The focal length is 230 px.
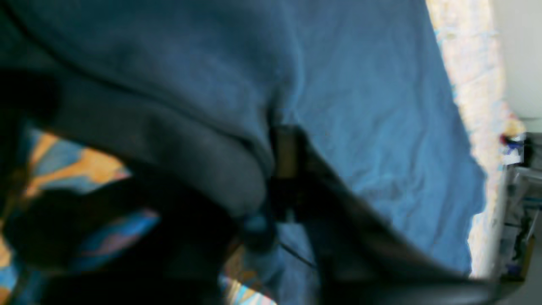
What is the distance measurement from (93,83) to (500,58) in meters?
0.869

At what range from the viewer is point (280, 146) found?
96 millimetres

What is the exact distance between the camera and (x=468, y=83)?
1.329 feet

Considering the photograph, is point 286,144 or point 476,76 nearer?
point 286,144

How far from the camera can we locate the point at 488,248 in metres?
0.687

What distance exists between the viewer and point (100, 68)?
0.260ft

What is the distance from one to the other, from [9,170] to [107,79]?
3.9cm

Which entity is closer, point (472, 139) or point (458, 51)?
point (458, 51)

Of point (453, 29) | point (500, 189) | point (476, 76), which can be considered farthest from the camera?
point (500, 189)

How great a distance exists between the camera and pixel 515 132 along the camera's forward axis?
28.00 inches

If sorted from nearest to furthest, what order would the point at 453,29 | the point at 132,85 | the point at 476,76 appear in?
the point at 132,85 < the point at 453,29 < the point at 476,76

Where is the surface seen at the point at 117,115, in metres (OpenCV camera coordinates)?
(-0.056, -0.014, 0.081)

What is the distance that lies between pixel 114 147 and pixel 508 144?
1.014m

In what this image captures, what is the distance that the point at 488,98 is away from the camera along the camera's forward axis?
1.742 ft

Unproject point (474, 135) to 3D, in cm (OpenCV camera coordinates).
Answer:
(40.6, -4.0, 46.4)

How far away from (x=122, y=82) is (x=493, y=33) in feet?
2.552

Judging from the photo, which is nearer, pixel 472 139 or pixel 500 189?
pixel 472 139

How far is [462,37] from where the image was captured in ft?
1.195

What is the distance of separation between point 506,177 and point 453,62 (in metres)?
0.713

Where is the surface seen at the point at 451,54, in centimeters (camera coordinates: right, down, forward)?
(25.4, -14.5, 32.8)

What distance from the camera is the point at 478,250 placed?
58.9cm

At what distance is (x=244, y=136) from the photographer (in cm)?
10.2
